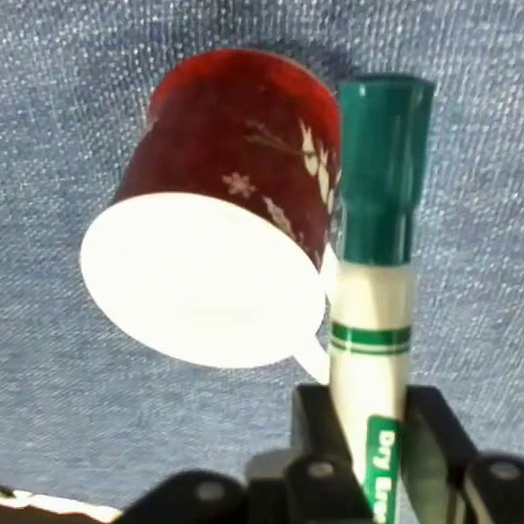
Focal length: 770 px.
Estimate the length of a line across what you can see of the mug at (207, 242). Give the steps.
Physical size ≈ 12.6 cm
Endpoints: (201, 365), (219, 50)
Apparent size = √((219 - 201)² + (365 - 50)²) = 316 px
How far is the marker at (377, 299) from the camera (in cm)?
15.8
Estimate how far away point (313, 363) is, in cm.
32.5
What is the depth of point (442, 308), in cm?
39.3
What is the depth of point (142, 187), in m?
0.26
